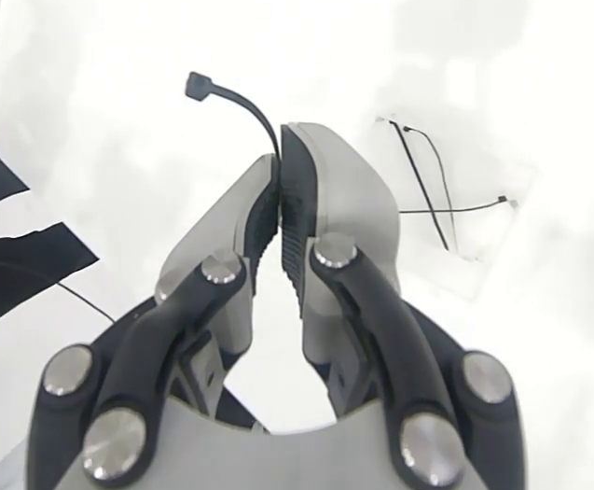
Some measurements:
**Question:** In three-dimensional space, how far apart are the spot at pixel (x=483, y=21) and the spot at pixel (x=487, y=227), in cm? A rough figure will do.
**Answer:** 13 centimeters.

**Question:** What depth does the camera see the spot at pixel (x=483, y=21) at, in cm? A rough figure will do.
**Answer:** 23 centimeters.

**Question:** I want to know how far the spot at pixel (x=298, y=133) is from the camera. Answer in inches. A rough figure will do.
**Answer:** 5 inches.

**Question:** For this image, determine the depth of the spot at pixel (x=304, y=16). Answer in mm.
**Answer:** 267 millimeters.

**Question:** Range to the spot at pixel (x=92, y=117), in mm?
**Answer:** 402 millimeters.

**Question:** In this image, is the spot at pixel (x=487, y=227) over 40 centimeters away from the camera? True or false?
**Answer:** False.

